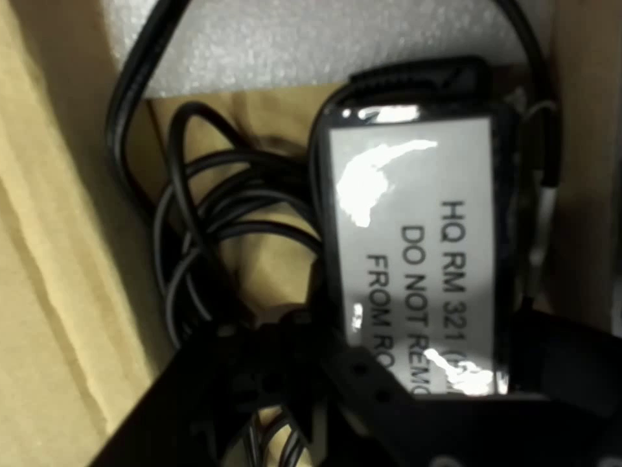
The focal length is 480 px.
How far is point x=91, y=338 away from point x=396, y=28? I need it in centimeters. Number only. 11.4
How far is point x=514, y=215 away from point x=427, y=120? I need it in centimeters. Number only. 3.2
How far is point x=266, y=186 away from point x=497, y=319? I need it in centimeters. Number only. 7.2
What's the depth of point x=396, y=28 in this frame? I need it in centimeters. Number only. 12.5
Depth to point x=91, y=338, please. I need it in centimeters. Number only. 12.7
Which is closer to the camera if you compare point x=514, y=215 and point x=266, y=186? point x=514, y=215
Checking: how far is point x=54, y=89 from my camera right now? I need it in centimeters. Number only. 10.8
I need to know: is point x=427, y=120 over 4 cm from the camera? Yes
